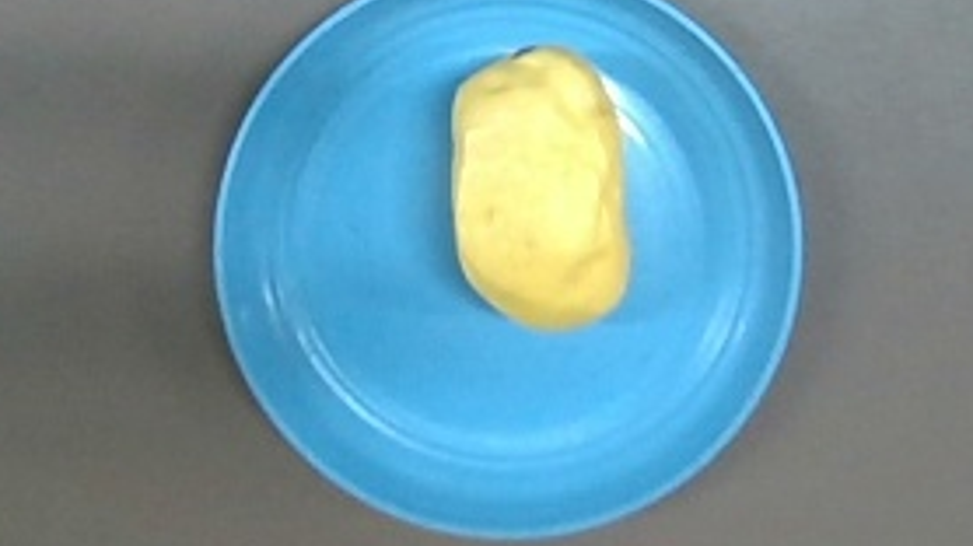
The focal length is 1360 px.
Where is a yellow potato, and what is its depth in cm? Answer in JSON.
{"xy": [544, 246], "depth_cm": 42.5}
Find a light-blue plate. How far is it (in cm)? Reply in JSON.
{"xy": [467, 421], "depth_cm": 46.9}
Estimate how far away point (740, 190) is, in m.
0.460
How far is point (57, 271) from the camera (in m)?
0.470
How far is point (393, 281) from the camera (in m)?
0.465
